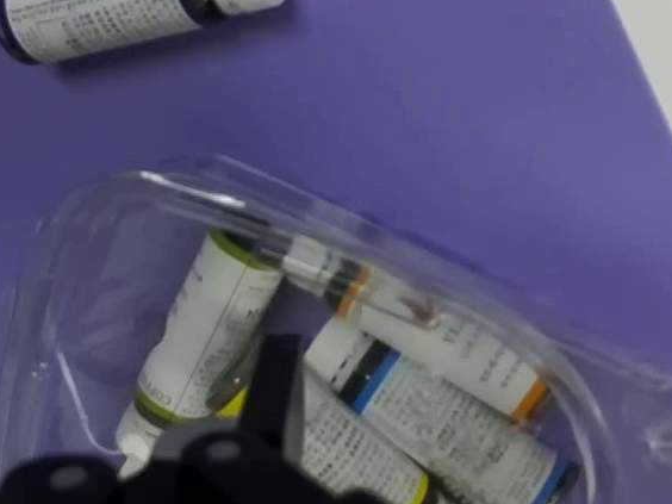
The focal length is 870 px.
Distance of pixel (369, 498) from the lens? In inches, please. Depth: 4 in.
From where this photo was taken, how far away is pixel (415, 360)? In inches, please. That's 9 in.
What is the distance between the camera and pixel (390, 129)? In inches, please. 9 in, roughly.
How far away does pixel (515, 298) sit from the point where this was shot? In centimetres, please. Looks like 24 cm.
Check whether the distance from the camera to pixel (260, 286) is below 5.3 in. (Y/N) N
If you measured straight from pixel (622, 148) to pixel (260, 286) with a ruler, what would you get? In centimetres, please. Just about 10 cm.
